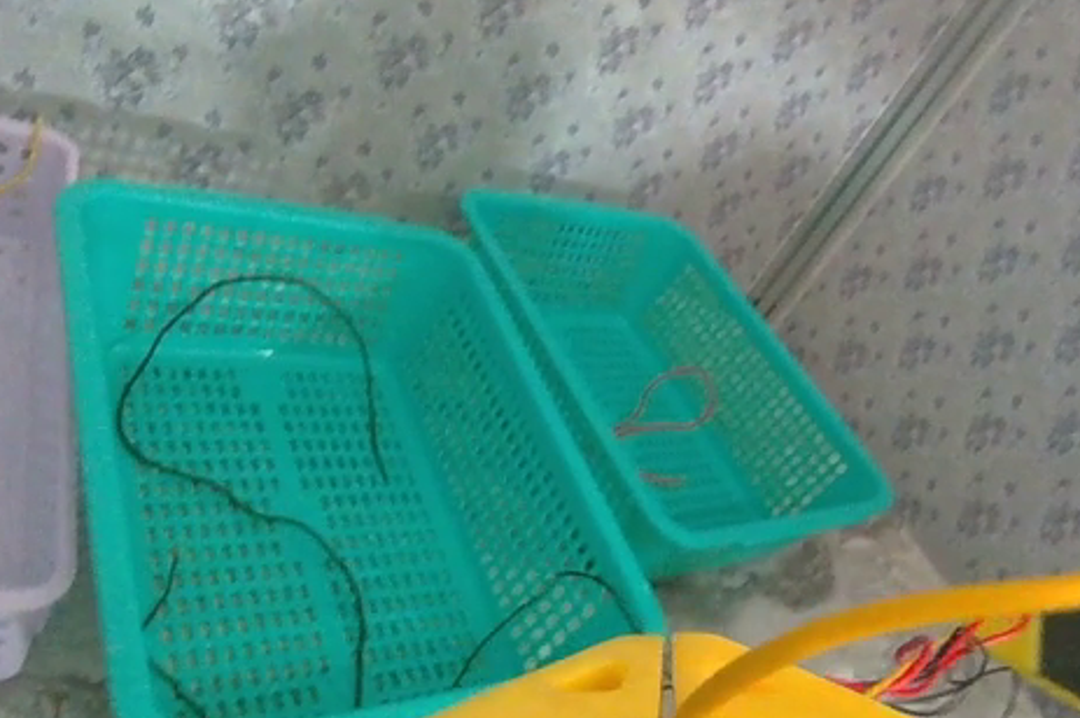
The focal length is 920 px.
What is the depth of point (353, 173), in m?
0.750
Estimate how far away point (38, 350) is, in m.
0.526
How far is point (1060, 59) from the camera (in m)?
0.888
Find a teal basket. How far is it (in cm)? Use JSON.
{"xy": [227, 609], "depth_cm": 47.7}
